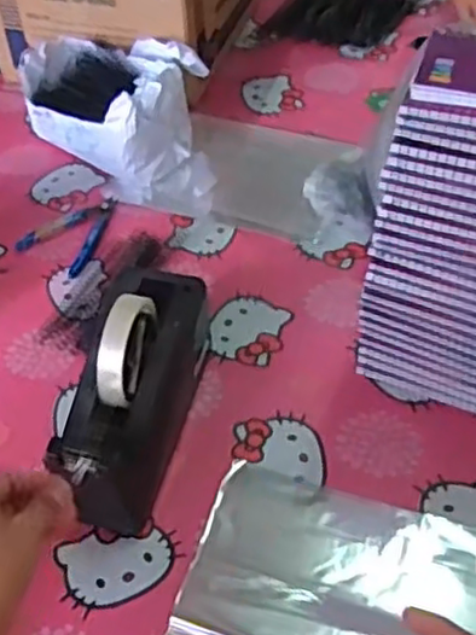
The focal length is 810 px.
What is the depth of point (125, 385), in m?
0.61
